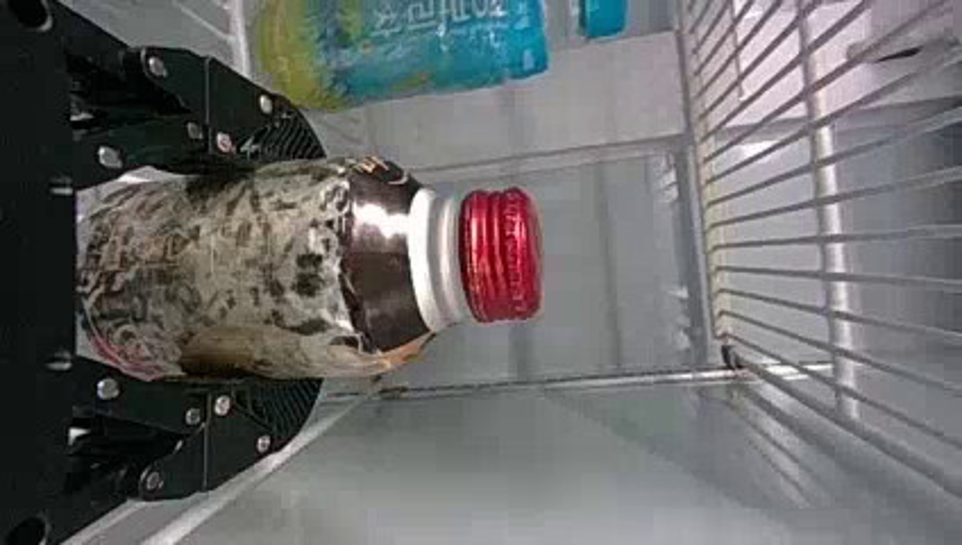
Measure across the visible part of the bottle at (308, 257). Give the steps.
True span ≈ 6.3 cm
Edge pixels: (305, 162), (312, 376)
Apparent span = sqrt((312 - 305)^2 + (376 - 162)^2) = 214 px
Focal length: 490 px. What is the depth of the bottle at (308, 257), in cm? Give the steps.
Distance from the camera = focal length * true span / apparent span = 490 * 6.3 / 214 = 14.4 cm
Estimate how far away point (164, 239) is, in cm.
14.5
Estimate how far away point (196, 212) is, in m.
0.145
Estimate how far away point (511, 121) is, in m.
0.415
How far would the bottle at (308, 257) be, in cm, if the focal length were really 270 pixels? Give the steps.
Distance from the camera = focal length * true span / apparent span = 270 * 6.3 / 214 = 7.9 cm
